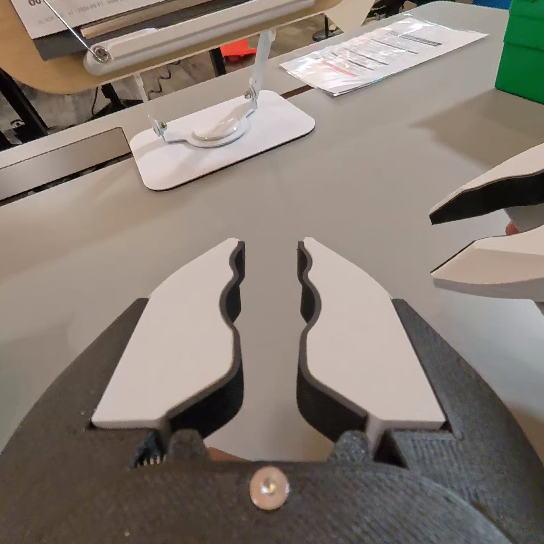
What distance is the laminated sheet located at column 382, row 52 from the camera at? Tell me briefly.
20.8 inches from the camera.
What's the length of the vector from the laminated sheet located at column 382, row 52 to the bare grey table located at column 349, row 173? Tell me briefly.
Estimated: 13.4 inches.
The bare grey table located at column 349, row 173 nearer to the lens than the spot at pixel column 540, row 179? True or false?
False.
Give the depth of the spot at pixel column 428, row 523 relative to the camera. Tell me briefly.
About 1.8 inches.
The spot at pixel column 505, row 385 vs the spot at pixel column 38, row 94, which is nearer the lens? Tell me briefly.
It looks like the spot at pixel column 505, row 385 is nearer.
Could you tell me how far apart the spot at pixel column 428, row 523 and the spot at pixel column 38, row 94 really are? Tell me briefly.
The distance is about 157.0 inches.
